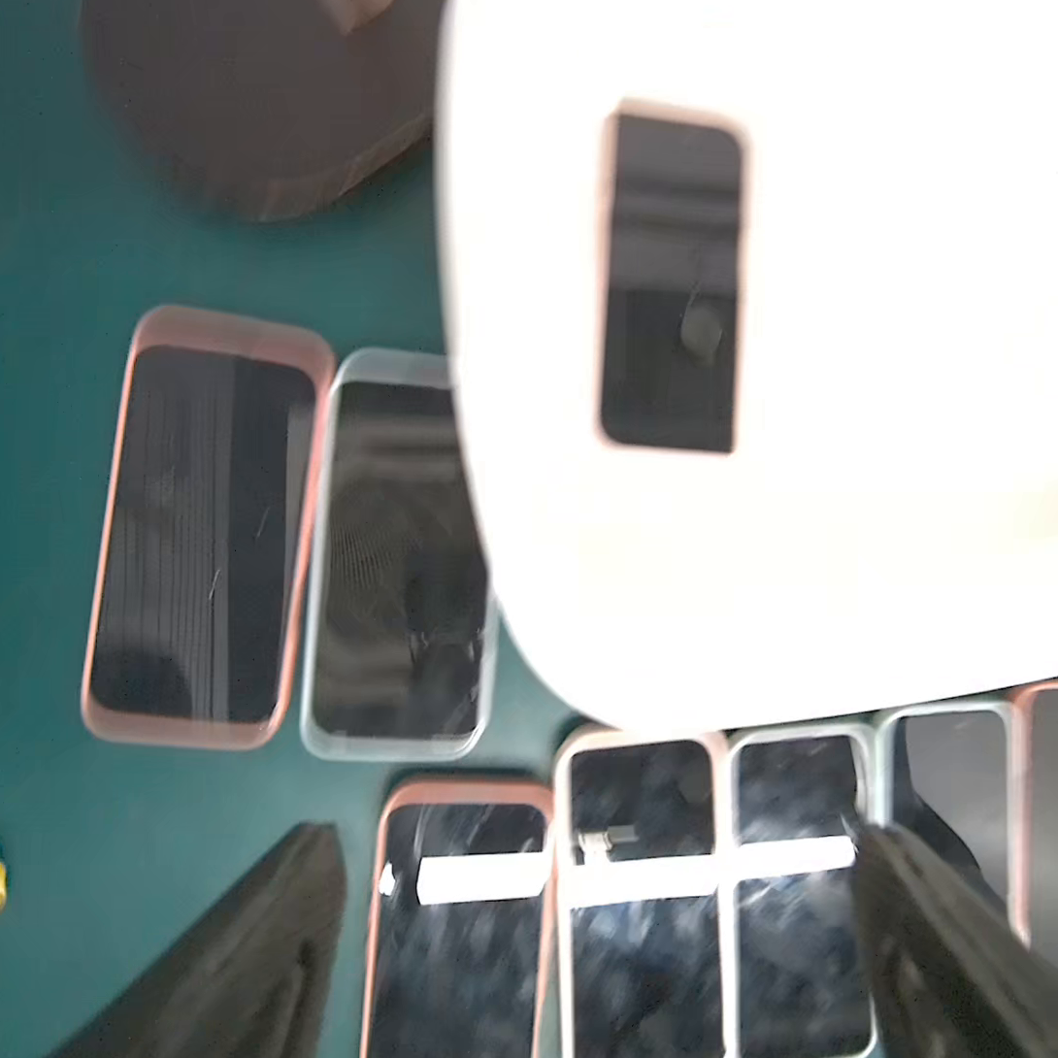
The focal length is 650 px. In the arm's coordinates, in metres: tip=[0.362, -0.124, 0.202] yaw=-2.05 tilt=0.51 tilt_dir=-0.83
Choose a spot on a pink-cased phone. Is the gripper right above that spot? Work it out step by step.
Pink-cased phone: pixel (179, 327)
Spot straight below the gripper: (529, 663)
Error right in the picture ≈ -0.134 m
Error up in the picture ≈ 0.116 m
Picture right, in the arm's axes = (cos(yaw), sin(yaw)) = (cos(-2.05), sin(-2.05)) = (-0.461, -0.887)
Picture up, in the arm's axes = (-sin(yaw), cos(yaw)) = (0.887, -0.461)
Move = error right × picture right + error up × picture up = -0.134 × (-0.461, -0.887) + 0.116 × (0.887, -0.461) = (0.165, 0.065) m
Target = tip + move = (0.362, -0.124) + (0.165, 0.065) = (0.527, -0.059) m
Length of the move = √(0.165² + 0.065²) = 0.177 m
Lined up (within 0.02 m)? 0.177 ≥ 0.02, so no
